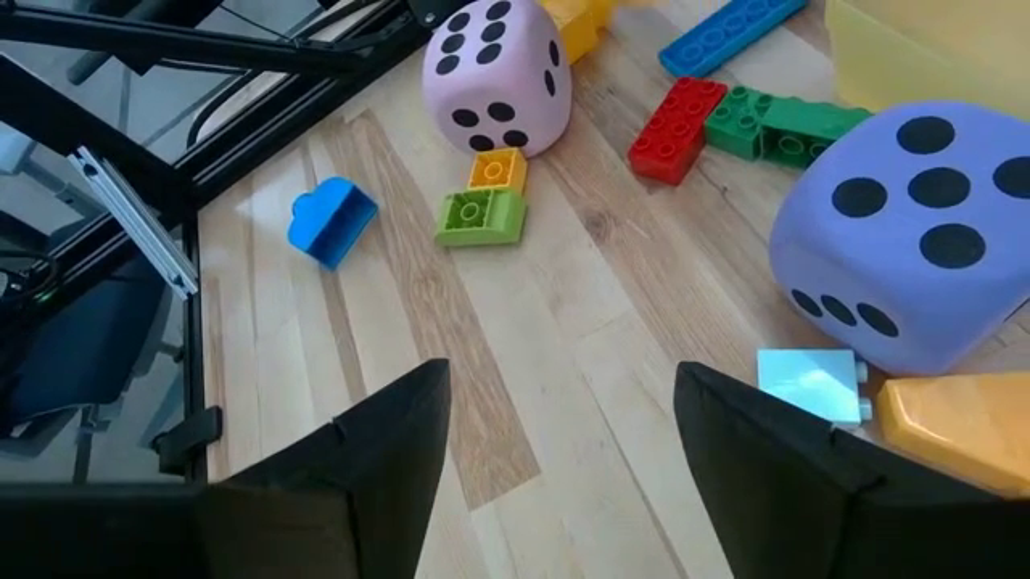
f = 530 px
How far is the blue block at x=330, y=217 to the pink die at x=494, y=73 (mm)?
167 millimeters
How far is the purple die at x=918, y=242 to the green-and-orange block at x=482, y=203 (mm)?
240 millimeters
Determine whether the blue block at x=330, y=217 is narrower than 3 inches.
yes
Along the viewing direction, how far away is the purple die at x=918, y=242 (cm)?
17.5 centimeters
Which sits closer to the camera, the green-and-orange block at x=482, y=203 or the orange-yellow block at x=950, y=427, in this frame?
the orange-yellow block
